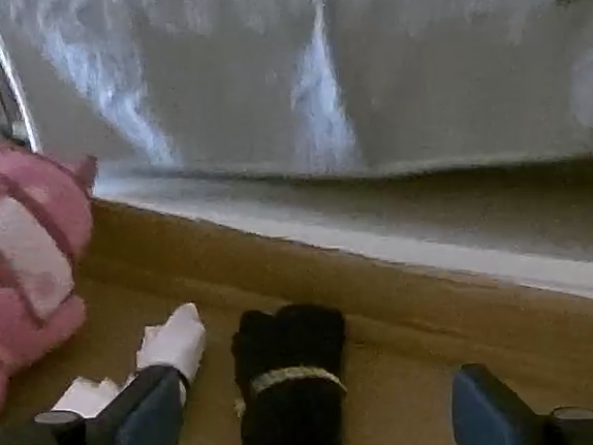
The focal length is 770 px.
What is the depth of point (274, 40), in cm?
101.8
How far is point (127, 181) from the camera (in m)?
1.308
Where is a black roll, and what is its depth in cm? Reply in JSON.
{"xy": [291, 410], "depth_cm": 25.4}
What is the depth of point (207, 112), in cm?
112.3
